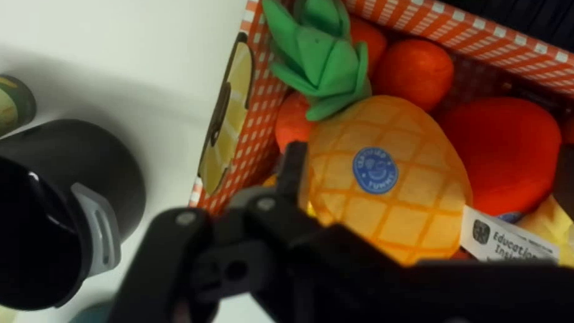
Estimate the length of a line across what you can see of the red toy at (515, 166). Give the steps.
Real size ≈ 6.7 cm
Edge pixels: (488, 98), (533, 208)
Size in the image = √((533 − 488)² + (208 − 98)²) = 119 px
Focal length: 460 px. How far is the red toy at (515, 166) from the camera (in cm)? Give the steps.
Distance from the camera = focal length × real size / size in the image = 460 × 6.7 / 119 = 25.9 cm
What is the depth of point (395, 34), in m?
0.302
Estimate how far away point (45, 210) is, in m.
0.373
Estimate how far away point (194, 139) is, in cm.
35.9
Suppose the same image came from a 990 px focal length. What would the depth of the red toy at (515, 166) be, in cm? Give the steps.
Distance from the camera = focal length × real size / size in the image = 990 × 6.7 / 119 = 55.7 cm
